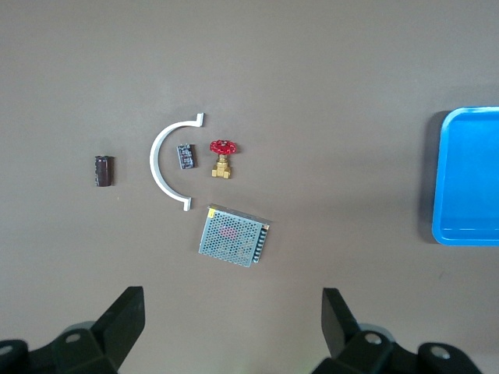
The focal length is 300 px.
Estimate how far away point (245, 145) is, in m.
0.61
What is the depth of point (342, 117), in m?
0.59
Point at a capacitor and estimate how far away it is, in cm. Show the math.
Position in the image: (104, 171)
Edge pixels: (104, 156), (104, 186)
Size in the image = 186 − 156 = 30 px
True size ≈ 6.3 cm
Distance from the camera = focal length × true size / size in the image = 300 × 6.3 / 30 = 63.0 cm
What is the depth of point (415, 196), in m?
0.60
